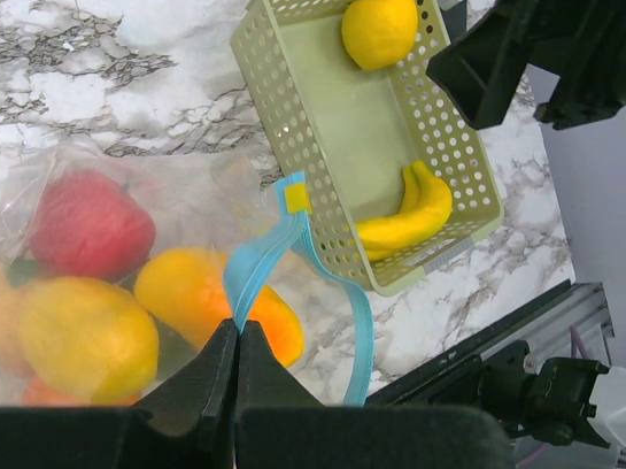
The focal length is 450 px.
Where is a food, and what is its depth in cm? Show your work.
Location: (379, 22)
Edge pixels: (343, 42), (417, 17)
Size in pixels = √((417 − 343)² + (42 − 17)²) = 78 px
True size ≈ 7.6 cm
Depth = focal length × true size / size in pixels = 450 × 7.6 / 78 = 43.8 cm
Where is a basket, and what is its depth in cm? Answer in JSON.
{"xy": [344, 123], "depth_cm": 49.6}
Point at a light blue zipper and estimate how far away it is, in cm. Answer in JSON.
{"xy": [249, 267], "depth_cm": 14.2}
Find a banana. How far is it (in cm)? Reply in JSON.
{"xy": [385, 235], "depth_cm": 43.2}
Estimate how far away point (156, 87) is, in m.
0.402
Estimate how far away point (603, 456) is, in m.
0.703
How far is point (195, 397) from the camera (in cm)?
8.3
